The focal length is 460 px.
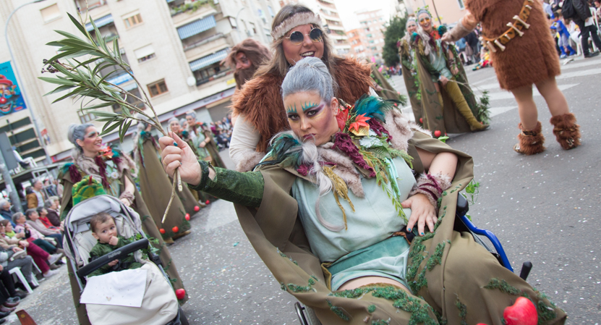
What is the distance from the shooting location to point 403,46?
23.5ft

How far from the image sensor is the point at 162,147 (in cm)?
209

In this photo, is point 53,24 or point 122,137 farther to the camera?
point 53,24

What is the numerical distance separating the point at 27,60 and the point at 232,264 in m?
41.5

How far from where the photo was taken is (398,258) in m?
2.05

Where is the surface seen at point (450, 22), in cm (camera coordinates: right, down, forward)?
(1601, -1492, 4798)

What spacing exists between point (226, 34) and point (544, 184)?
39093mm

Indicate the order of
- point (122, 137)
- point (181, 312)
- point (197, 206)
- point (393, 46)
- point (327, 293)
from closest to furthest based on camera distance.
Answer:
point (327, 293)
point (122, 137)
point (181, 312)
point (197, 206)
point (393, 46)

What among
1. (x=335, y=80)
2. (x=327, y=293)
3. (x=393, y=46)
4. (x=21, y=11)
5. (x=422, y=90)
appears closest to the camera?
(x=327, y=293)

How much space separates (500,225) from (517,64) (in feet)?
5.80

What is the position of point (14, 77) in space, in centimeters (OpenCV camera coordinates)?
(-874, -260, 1437)

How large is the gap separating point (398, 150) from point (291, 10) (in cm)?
126

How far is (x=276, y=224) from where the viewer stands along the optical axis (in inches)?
81.2

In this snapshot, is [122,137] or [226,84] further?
[226,84]

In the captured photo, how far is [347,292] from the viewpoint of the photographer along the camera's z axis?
1.85m

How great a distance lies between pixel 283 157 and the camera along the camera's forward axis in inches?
87.6

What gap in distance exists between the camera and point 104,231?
3.90m

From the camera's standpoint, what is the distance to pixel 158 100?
40.2m

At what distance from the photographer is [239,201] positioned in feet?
6.53

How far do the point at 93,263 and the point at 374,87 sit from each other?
248cm

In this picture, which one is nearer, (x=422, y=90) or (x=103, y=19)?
(x=422, y=90)

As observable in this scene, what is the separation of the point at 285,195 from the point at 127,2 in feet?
139

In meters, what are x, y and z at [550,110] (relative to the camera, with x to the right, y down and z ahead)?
(2.58, -0.54, 4.60)
